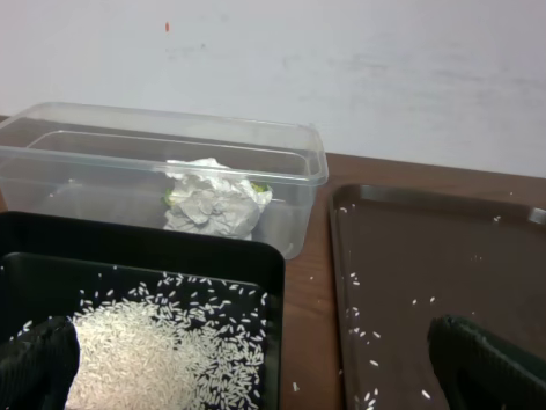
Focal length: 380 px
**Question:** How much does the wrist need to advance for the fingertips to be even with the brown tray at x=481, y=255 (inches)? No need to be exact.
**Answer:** 10 inches in the pointing direction.

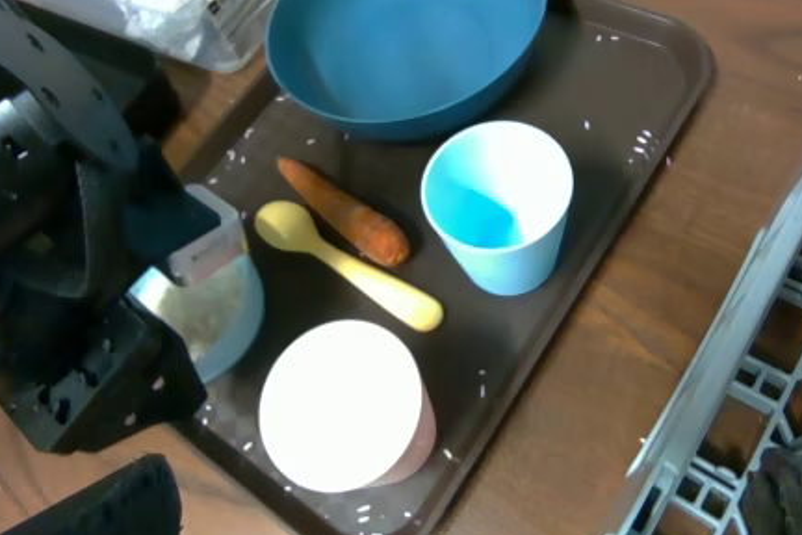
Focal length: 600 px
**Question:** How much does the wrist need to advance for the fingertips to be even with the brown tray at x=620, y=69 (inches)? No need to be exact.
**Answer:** 15 inches in the pointing direction.

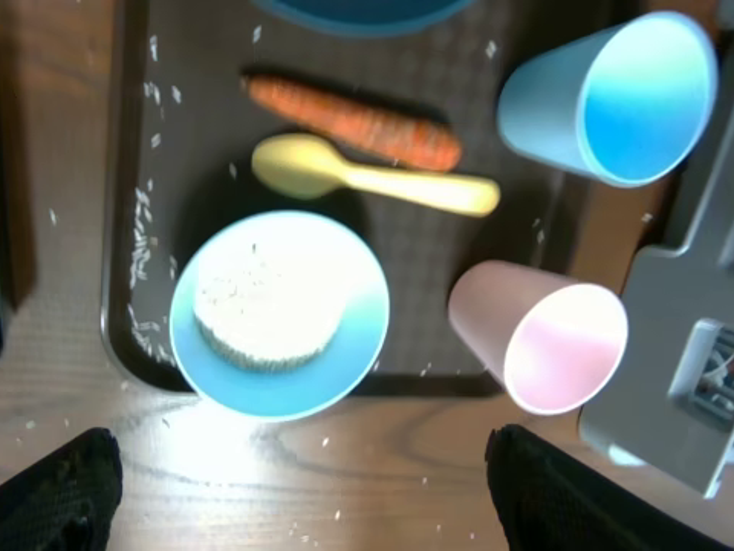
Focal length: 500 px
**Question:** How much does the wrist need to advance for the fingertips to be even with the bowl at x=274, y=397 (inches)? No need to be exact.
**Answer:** 7 inches in the pointing direction.

